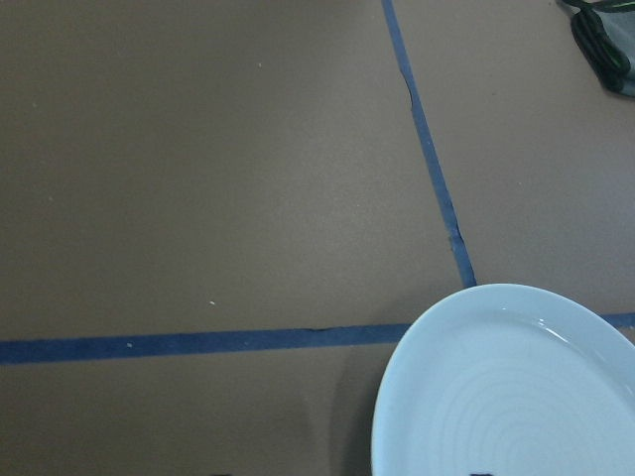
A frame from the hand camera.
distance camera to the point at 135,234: 0.229 m
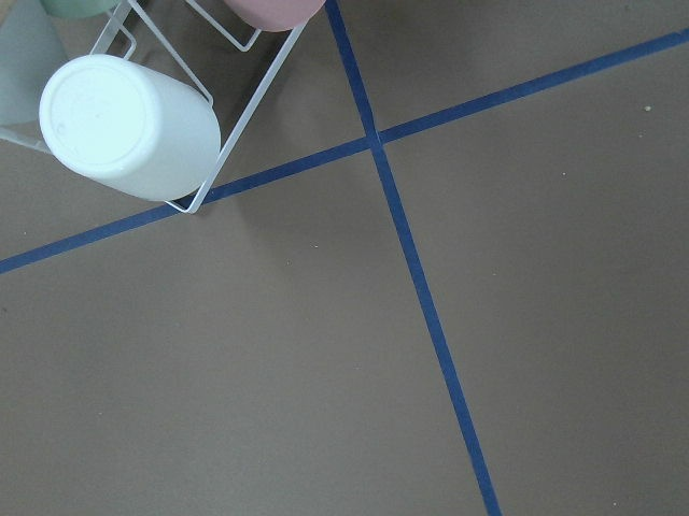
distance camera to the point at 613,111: 0.369 m
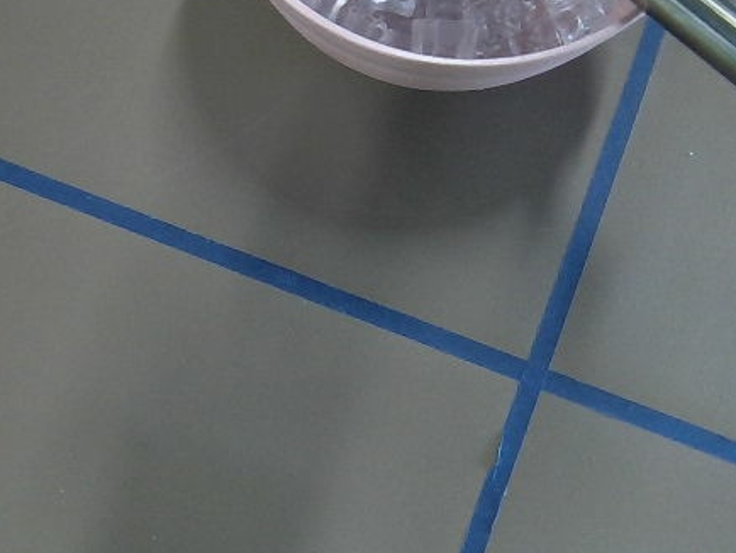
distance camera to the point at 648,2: 0.272 m
